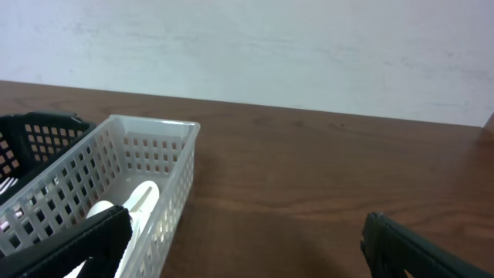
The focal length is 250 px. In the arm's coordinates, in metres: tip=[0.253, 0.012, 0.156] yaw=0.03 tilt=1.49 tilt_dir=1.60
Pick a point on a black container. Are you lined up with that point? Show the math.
Black container: pixel (40, 134)
Spot straight below the gripper: below the image
Offset right in the image ~ -0.269 m
Offset up in the image ~ 0.217 m
Image right, in the arm's axes = (cos(yaw), sin(yaw)) = (cos(0.03), sin(0.03)) = (1.000, 0.030)
Image up, in the arm's axes = (-sin(yaw), cos(yaw)) = (-0.030, 1.000)
Move = offset right * image right + offset up * image up = -0.269 * (1.000, 0.030) + 0.217 * (-0.030, 1.000) = (-0.276, 0.209) m
New position = tip + move = (0.253, 0.012) + (-0.276, 0.209) = (-0.023, 0.221) m
Length of the move = sqrt((-0.276)**2 + 0.209**2) = 0.346 m
Lined up (within 0.02 m)? 0.346 >= 0.02, so no
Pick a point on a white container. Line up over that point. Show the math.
White container: pixel (136, 150)
Spot straight below the gripper: below the image
Offset right in the image ~ -0.151 m
Offset up in the image ~ 0.228 m
Image right, in the arm's axes = (cos(yaw), sin(yaw)) = (cos(0.03), sin(0.03)) = (1.000, 0.030)
Image up, in the arm's axes = (-sin(yaw), cos(yaw)) = (-0.030, 1.000)
Move = offset right * image right + offset up * image up = -0.151 * (1.000, 0.030) + 0.228 * (-0.030, 1.000) = (-0.158, 0.223) m
New position = tip + move = (0.253, 0.012) + (-0.158, 0.223) = (0.095, 0.235) m
Length of the move = sqrt((-0.158)**2 + 0.223**2) = 0.273 m
Lined up to begin with (within 0.02 m)? 0.273 >= 0.02, so no
